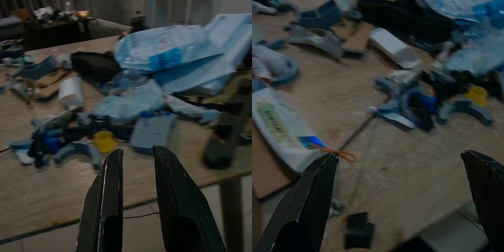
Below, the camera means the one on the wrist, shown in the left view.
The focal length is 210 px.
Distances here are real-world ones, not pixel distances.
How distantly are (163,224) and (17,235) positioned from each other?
0.19 metres

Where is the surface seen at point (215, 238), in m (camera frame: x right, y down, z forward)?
(0.025, 0.032, 0.062)

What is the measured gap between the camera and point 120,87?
0.38m

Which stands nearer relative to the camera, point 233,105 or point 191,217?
point 191,217

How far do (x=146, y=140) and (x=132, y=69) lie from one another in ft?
0.54

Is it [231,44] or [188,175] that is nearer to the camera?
[188,175]

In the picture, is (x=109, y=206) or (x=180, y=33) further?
(x=180, y=33)

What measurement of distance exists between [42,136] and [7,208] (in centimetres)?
10.1

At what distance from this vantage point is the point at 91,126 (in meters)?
0.32

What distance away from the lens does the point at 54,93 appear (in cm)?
44.2

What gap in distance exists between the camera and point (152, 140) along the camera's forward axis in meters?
0.29

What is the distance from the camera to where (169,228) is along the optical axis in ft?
0.24

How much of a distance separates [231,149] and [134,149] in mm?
121

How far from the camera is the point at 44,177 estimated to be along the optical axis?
0.895 feet

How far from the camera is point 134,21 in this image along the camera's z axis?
1.613 ft

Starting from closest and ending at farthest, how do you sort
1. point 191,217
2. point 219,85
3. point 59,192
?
point 191,217 < point 59,192 < point 219,85

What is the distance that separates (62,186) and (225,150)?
19.7cm

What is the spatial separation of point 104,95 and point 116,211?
37.5 cm

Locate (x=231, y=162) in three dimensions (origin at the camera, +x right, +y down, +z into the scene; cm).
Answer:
(12.2, 4.2, 25.3)

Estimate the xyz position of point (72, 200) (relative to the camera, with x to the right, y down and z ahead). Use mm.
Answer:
(-60, 84, 241)

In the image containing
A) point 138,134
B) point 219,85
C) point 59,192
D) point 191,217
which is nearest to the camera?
point 191,217

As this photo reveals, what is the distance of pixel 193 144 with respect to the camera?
0.978 ft

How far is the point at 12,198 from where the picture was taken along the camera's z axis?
25.0cm
